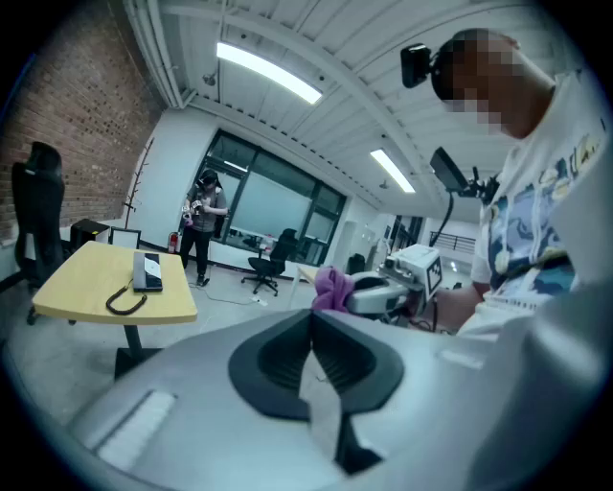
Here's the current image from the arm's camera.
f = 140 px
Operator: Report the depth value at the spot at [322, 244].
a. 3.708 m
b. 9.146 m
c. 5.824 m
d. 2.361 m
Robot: a
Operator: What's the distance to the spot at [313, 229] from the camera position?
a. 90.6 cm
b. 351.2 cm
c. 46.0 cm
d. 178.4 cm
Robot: b
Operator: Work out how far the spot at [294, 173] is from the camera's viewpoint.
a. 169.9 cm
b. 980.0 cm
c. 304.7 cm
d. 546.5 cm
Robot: c
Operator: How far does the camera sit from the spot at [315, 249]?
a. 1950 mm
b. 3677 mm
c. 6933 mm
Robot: b
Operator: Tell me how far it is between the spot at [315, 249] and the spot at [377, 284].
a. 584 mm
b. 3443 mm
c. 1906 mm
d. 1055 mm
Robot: b
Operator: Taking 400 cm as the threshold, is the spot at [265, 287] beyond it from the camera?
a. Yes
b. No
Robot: b
